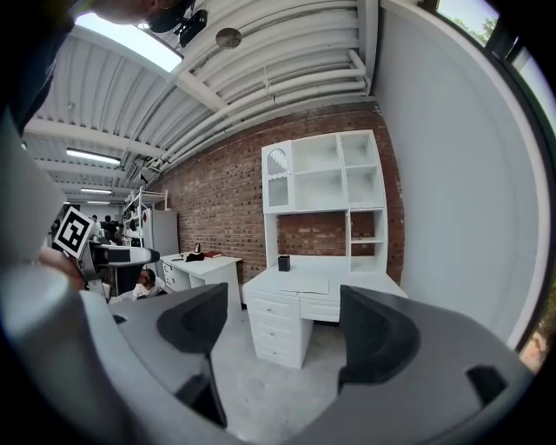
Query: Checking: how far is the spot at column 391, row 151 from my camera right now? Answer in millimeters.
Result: roughly 1042 mm
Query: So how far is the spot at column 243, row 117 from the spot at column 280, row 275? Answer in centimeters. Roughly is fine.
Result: roughly 185 cm
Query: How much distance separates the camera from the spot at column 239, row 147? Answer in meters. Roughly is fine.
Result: roughly 1.70 m
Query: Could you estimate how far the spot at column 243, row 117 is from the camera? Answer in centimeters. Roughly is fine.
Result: roughly 139 cm
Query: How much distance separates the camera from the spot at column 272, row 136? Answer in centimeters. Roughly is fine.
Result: roughly 151 cm
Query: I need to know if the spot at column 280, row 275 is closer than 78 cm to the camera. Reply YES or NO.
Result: NO
